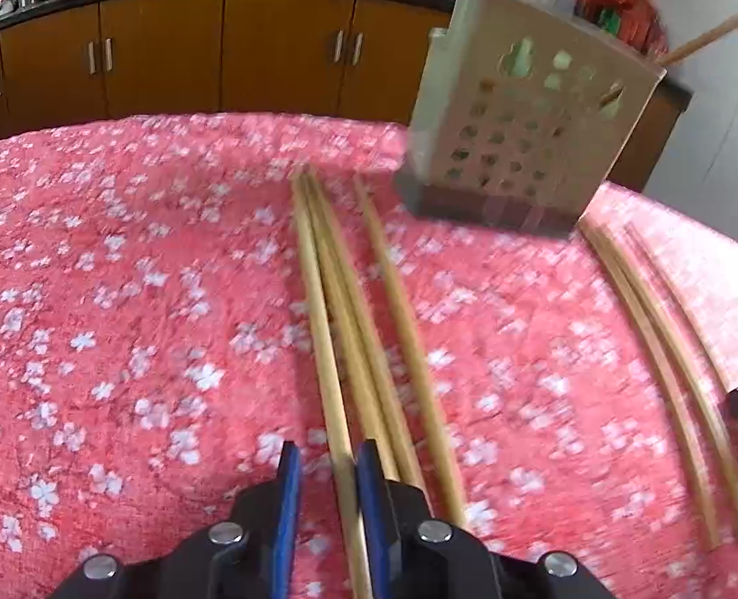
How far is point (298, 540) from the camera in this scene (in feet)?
0.344

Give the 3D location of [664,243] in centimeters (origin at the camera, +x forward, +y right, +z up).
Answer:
(34.3, 30.2, 6.7)

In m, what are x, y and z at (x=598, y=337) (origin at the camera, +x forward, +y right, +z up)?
(0.202, 0.127, -0.017)

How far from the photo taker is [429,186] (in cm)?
23.2

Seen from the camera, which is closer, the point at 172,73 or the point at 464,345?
the point at 464,345

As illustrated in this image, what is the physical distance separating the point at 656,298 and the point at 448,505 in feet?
0.801

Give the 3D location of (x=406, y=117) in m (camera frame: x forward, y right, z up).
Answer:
(1.321, 0.136, 0.625)

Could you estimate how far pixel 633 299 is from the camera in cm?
23.8

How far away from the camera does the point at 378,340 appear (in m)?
0.163

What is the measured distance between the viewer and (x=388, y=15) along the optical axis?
3.449 ft

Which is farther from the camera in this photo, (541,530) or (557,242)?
(557,242)

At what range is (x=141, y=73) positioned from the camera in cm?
98.8

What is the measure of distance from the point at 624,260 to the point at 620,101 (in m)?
0.129

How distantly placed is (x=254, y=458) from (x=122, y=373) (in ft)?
0.196

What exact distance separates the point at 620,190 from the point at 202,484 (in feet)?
1.624

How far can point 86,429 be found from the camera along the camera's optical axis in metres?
0.111

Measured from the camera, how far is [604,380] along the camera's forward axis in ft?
0.589

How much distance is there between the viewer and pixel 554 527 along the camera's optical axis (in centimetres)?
12.2

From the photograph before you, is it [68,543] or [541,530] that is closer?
[68,543]

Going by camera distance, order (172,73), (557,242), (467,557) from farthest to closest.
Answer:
(172,73), (557,242), (467,557)

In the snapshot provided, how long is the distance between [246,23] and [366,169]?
3.507 feet

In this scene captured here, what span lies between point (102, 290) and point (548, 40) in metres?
0.242

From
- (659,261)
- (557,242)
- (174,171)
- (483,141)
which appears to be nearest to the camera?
(483,141)
